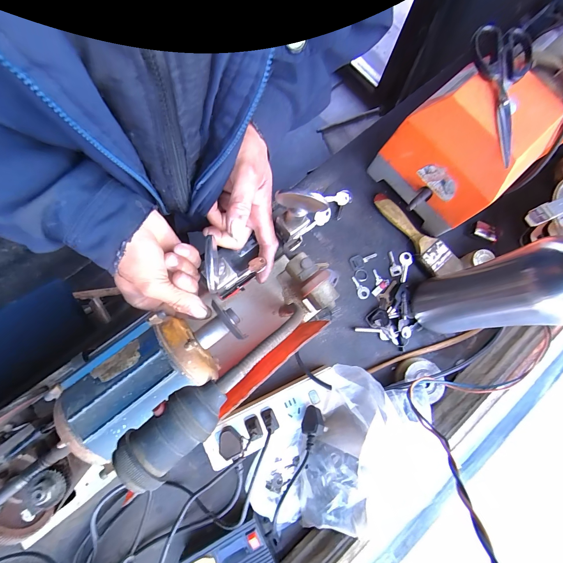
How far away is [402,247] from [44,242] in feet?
1.485

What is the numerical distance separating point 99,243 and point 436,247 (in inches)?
17.80

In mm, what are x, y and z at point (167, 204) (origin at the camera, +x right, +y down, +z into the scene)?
(-122, -82, 303)

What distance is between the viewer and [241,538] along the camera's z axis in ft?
1.122

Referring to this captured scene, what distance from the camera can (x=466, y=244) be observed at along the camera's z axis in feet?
1.548

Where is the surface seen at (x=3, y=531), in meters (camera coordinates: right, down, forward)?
(-0.264, 0.237, 0.270)

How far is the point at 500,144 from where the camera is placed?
0.344 meters

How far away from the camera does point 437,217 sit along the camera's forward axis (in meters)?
0.430

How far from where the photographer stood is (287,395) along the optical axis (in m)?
0.384

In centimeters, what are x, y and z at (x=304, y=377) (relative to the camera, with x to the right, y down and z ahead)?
(3.2, 13.2, 38.8)

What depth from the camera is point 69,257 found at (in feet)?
3.719

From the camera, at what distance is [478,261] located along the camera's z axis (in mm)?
445

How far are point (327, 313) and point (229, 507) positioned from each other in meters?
0.270

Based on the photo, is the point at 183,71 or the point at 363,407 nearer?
the point at 183,71

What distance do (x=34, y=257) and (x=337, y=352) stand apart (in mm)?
1288

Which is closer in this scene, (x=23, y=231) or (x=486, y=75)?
(x=23, y=231)

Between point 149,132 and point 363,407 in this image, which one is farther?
point 363,407

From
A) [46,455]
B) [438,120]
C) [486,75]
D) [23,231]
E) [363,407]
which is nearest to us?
[23,231]

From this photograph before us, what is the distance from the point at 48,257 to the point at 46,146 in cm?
117.2

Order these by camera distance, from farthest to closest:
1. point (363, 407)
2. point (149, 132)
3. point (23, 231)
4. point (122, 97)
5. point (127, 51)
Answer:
point (363, 407), point (23, 231), point (149, 132), point (122, 97), point (127, 51)

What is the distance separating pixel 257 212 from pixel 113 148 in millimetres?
144

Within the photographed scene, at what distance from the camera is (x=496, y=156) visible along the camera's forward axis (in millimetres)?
346

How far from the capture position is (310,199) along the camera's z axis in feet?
0.874
